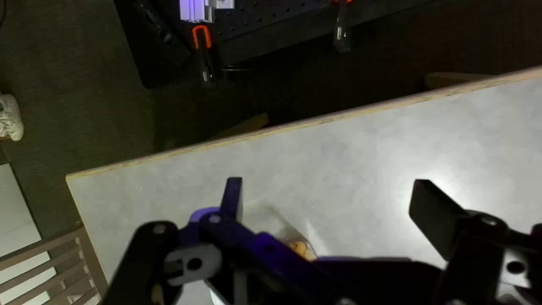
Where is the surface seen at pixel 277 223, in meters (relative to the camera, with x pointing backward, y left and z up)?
(-0.612, -0.010, -0.137)

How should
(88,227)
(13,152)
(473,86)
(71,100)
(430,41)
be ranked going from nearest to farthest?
(473,86)
(88,227)
(430,41)
(71,100)
(13,152)

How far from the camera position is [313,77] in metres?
1.252

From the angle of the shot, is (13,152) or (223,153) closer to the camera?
(223,153)

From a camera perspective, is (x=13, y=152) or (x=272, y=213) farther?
(x=13, y=152)

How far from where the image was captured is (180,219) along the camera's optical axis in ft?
2.205

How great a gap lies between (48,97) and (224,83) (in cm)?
149.9

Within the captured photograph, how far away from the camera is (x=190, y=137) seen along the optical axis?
1.486 metres

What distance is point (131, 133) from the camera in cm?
157.0

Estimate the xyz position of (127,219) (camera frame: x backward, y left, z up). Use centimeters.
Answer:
(-71.3, 33.2, -15.0)

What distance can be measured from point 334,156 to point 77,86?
5.105 feet

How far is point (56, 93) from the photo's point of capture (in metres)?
1.635

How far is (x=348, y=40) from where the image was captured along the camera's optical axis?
506 mm

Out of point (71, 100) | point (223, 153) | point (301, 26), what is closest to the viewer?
point (301, 26)

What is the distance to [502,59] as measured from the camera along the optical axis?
1.065 m

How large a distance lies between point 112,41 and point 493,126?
1554mm

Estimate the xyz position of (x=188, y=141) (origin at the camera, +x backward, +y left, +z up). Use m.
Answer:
(-1.494, 0.402, 0.060)

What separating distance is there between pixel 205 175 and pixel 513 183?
53.1cm

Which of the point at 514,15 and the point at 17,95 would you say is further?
the point at 17,95

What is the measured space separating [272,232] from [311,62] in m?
0.826

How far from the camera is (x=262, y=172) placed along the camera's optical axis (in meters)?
0.591

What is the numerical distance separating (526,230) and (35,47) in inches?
81.51

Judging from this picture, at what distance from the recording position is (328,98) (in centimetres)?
125.6
